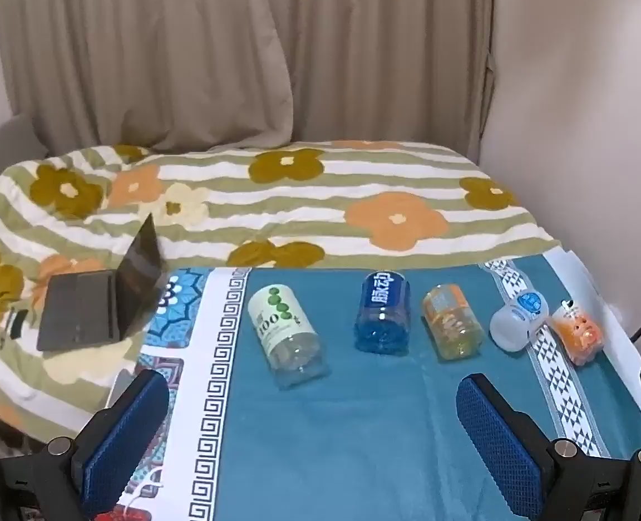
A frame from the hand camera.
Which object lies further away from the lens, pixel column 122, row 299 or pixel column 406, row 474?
pixel column 122, row 299
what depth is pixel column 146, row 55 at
111 centimetres
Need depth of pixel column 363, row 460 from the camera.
30 centimetres
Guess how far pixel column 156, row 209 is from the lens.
101 centimetres
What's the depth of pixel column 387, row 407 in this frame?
35 centimetres
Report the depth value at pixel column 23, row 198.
81 centimetres
